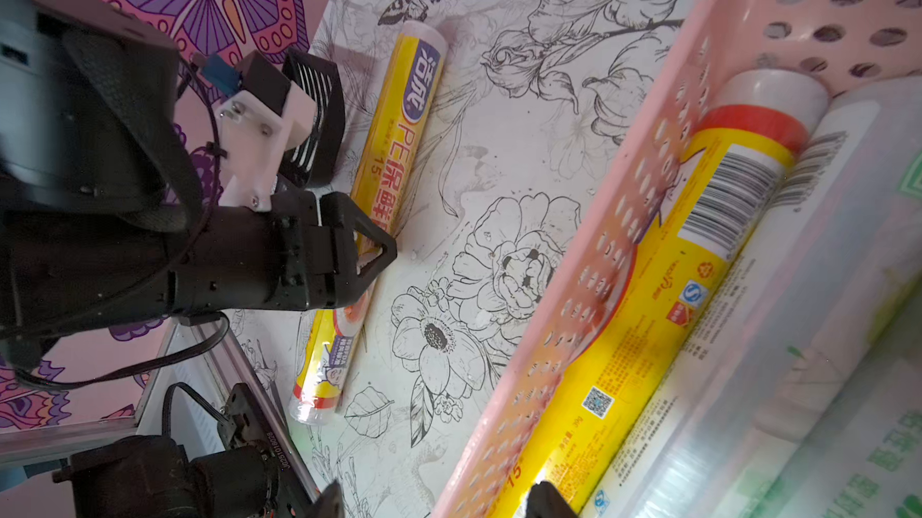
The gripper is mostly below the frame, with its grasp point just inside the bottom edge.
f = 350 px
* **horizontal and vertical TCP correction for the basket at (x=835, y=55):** 144 millimetres to the right, then 107 millimetres up
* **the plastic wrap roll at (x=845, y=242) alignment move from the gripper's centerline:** 138 millimetres to the right, then 53 millimetres up
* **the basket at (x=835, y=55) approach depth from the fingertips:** 91 millimetres
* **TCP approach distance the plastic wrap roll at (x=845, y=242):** 54 millimetres
